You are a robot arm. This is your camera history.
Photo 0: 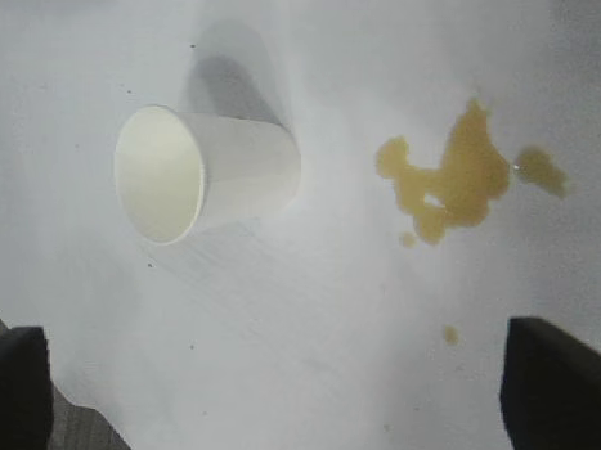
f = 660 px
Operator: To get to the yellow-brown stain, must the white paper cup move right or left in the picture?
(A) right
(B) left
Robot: A
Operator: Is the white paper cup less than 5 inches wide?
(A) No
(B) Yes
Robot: B
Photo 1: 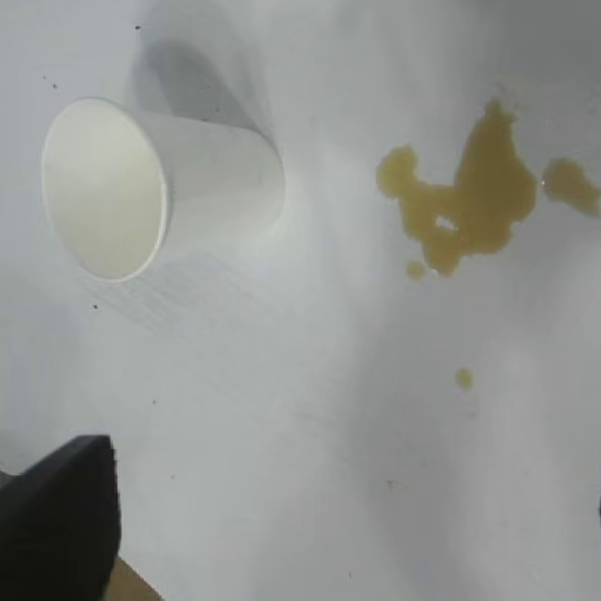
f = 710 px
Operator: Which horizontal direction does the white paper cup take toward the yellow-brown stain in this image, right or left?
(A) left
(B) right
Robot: B
